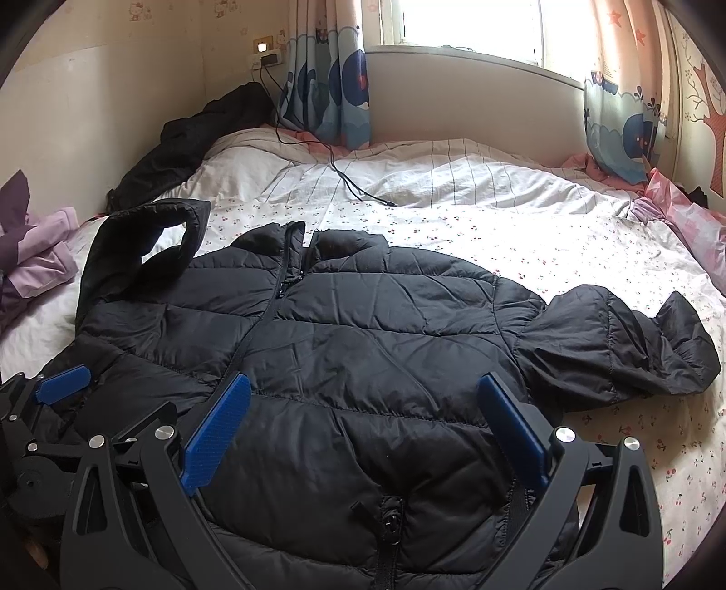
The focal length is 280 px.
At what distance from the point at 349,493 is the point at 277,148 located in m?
0.873

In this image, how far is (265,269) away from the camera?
38.1cm

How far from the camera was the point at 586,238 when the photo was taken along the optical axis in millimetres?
478

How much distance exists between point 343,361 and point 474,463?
0.137 meters

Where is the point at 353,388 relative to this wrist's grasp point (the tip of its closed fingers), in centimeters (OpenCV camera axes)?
(-0.6, 3.4, 7.9)

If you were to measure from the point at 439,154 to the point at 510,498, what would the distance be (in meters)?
0.916

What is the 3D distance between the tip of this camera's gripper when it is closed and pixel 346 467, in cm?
7.2

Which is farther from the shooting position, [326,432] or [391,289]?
[391,289]

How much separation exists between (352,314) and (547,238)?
0.462 metres

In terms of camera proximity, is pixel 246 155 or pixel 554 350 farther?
pixel 246 155

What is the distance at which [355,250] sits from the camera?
0.402m

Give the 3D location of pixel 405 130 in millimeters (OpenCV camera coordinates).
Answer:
(172, -637, 920)

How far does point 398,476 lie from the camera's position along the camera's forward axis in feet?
0.491

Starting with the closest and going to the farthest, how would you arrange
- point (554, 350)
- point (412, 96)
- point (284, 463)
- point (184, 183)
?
1. point (284, 463)
2. point (554, 350)
3. point (184, 183)
4. point (412, 96)

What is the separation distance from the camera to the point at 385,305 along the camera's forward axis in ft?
1.018

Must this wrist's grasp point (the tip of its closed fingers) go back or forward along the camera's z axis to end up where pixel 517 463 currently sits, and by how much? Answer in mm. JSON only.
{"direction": "back", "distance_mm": 59}

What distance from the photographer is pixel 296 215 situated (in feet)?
1.974

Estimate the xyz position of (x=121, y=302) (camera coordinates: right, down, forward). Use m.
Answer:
(-0.313, 0.006, 0.266)

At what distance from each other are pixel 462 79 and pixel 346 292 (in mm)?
1003

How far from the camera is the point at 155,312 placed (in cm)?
27.6

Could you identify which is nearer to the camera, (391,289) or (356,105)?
(391,289)

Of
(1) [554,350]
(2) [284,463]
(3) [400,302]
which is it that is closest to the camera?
(2) [284,463]

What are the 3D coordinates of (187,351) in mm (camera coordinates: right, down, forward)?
(-167, 52, 230)

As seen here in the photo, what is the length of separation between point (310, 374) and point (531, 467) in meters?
0.193

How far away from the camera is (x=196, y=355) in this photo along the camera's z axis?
229 millimetres

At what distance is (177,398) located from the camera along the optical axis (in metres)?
0.185

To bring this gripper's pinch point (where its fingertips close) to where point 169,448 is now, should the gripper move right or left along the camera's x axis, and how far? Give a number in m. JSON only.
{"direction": "left", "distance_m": 0.056}
